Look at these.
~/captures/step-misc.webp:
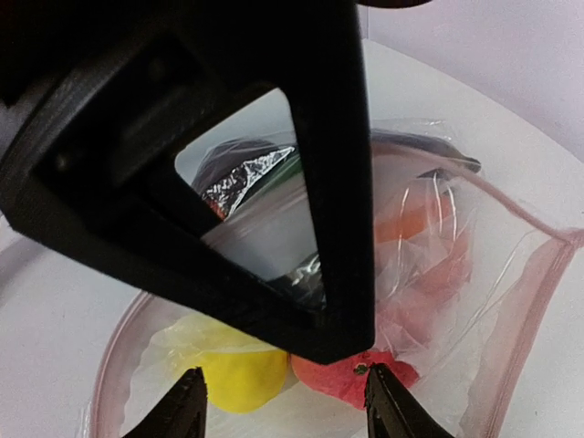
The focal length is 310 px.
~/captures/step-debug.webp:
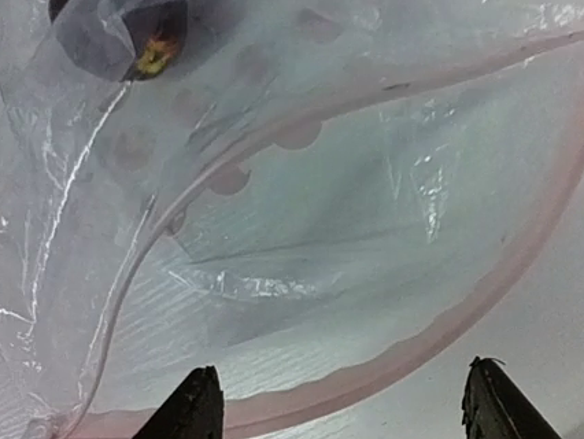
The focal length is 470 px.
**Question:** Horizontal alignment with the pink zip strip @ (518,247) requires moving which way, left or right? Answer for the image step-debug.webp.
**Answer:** Looks like right.

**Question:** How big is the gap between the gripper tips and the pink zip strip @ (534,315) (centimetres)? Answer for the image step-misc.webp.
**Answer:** The fingertips are 21.4cm from the pink zip strip @ (534,315).

